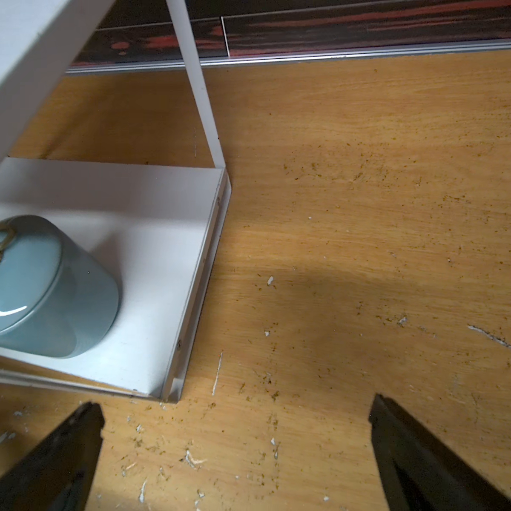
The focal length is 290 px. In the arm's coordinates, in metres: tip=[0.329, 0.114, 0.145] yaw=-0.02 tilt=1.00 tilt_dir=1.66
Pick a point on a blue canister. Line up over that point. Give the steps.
Blue canister: at (30, 293)
Spot straight below the gripper: (259, 425)
Error right in the picture ≈ -0.119 m
Error up in the picture ≈ 0.057 m
Picture right, in the arm's axes = (cos(yaw), sin(yaw)) = (cos(-0.02), sin(-0.02)) = (1.000, -0.020)
Picture up, in the arm's axes = (-sin(yaw), cos(yaw)) = (0.020, 1.000)
Move = error right × picture right + error up × picture up = -0.119 × (1.000, -0.020) + 0.057 × (0.020, 1.000) = (-0.118, 0.059) m
New position = tip + move = (0.329, 0.114) + (-0.118, 0.059) = (0.211, 0.173) m
Distance to move = √((-0.118)² + 0.059²) = 0.132 m
Lined up already (within 0.02 m)? 0.132 ≥ 0.02, so no
